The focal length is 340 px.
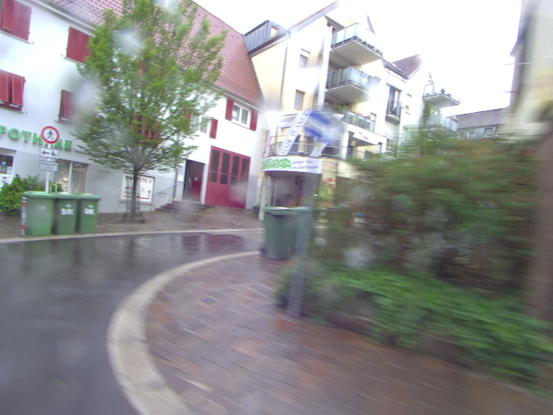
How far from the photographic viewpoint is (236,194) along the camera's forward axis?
22.6 m

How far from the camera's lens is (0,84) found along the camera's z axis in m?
12.2

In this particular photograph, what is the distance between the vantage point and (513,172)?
3947mm

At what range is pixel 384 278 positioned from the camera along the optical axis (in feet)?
13.7

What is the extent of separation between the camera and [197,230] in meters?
11.7

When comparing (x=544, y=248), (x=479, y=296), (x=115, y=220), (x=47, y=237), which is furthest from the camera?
(x=115, y=220)

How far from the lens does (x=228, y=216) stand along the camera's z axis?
1751 centimetres

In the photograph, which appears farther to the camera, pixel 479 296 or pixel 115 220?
pixel 115 220

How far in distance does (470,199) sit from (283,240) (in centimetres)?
398

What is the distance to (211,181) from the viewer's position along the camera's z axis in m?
21.0

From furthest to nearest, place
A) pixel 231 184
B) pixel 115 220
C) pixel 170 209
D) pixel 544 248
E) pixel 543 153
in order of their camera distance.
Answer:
pixel 231 184
pixel 170 209
pixel 115 220
pixel 543 153
pixel 544 248

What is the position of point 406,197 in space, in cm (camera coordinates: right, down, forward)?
(150, -10, 400)

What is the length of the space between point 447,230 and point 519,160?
1.07m

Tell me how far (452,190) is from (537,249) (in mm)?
1027

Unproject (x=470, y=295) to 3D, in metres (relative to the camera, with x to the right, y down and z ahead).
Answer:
(2.17, 0.95, 3.88)

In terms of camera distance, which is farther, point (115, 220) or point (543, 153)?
point (115, 220)

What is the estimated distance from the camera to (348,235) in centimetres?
436

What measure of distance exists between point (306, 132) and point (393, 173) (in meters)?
1.22

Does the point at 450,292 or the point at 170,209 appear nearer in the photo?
the point at 450,292

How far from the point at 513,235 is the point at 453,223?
850 millimetres

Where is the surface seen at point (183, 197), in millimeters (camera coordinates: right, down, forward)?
(-5331, -556, 19270)

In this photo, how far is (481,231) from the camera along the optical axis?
3789mm

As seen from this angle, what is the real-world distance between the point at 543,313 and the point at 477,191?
128cm
